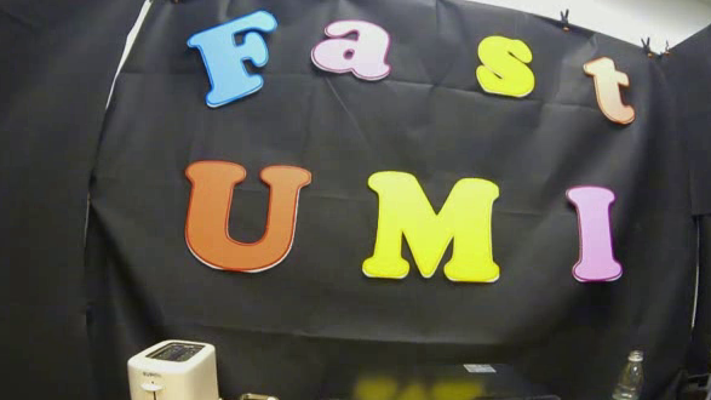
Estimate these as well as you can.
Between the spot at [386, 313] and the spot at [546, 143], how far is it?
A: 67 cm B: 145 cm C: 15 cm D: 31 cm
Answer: A
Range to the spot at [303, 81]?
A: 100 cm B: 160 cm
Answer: A
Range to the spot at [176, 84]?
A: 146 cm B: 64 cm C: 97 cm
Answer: C
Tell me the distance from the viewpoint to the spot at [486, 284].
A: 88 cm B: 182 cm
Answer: A
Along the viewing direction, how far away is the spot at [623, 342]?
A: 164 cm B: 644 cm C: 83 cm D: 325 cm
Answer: C
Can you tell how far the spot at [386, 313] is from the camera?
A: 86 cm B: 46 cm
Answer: A
